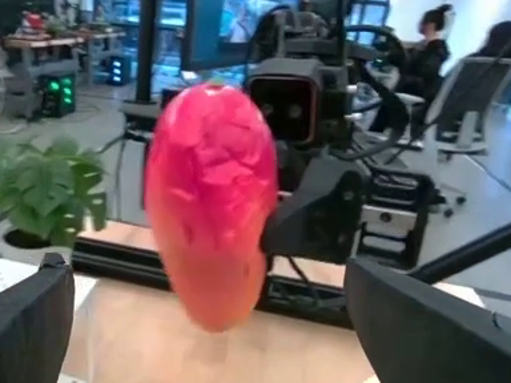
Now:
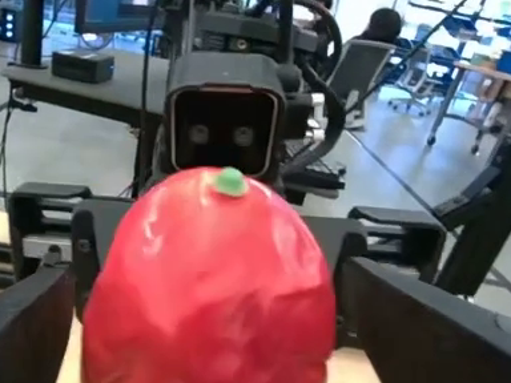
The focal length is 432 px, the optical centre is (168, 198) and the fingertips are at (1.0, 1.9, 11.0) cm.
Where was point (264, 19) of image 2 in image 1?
[333, 40]
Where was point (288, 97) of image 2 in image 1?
[327, 86]
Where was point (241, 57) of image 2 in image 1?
[297, 61]
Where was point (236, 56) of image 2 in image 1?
[294, 60]
